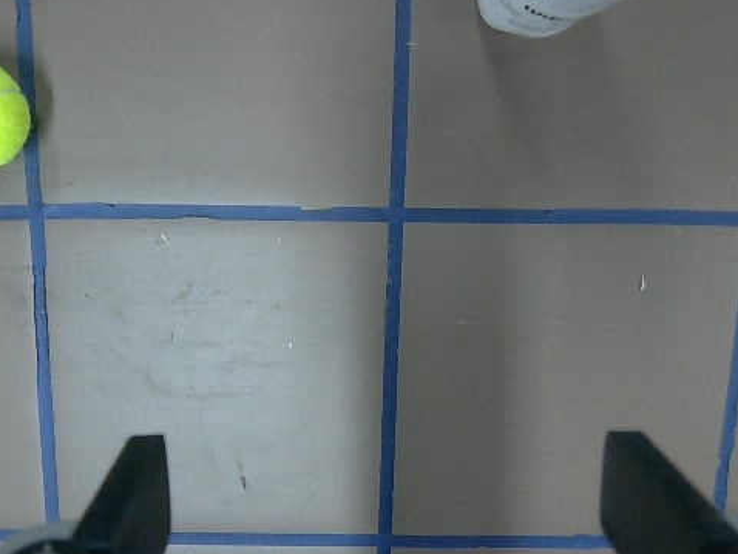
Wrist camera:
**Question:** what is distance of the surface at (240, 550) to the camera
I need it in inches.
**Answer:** around 20.6 in

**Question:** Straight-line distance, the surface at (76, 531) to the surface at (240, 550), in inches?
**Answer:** around 17.7 in

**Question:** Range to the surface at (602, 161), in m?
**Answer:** around 0.482 m

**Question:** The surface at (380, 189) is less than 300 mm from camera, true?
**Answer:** no

